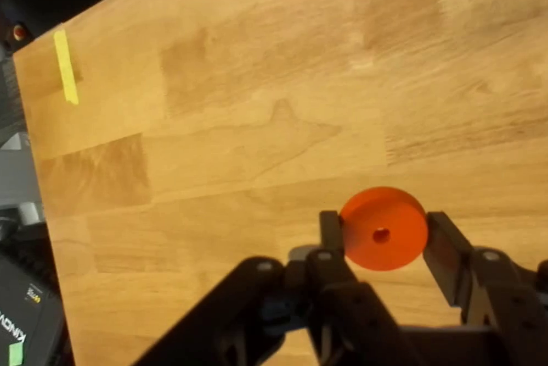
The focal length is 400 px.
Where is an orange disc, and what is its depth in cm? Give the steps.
Position in the image: (384, 221)
Edge pixels: (378, 187), (390, 270)
Size in the image = √((390 − 378)² + (270 − 187)²) = 84 px
True size ≈ 3.5 cm
Distance from the camera = focal length × true size ÷ size in the image = 400 × 3.5 ÷ 84 = 16.7 cm
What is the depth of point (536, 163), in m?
0.25
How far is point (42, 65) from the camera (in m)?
0.51
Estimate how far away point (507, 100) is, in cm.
25.2
